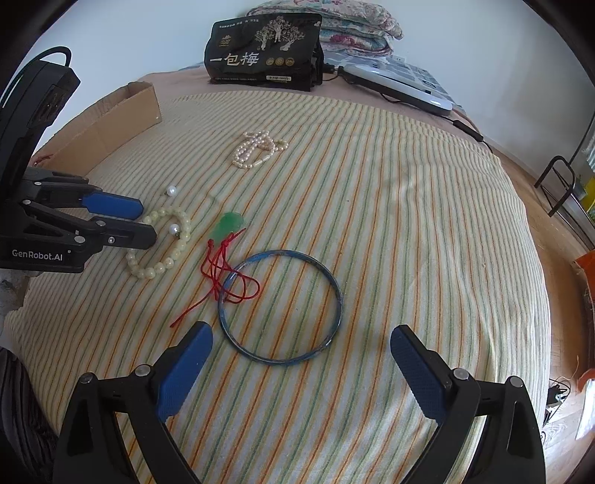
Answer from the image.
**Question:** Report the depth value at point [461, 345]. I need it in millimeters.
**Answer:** about 112 millimeters

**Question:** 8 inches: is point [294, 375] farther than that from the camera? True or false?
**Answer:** false

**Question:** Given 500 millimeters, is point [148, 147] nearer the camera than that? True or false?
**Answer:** true

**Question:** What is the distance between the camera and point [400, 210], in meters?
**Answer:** about 0.168 meters

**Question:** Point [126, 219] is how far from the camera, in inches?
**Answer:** about 6.1 inches

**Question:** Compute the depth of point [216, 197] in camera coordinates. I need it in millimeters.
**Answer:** about 166 millimeters

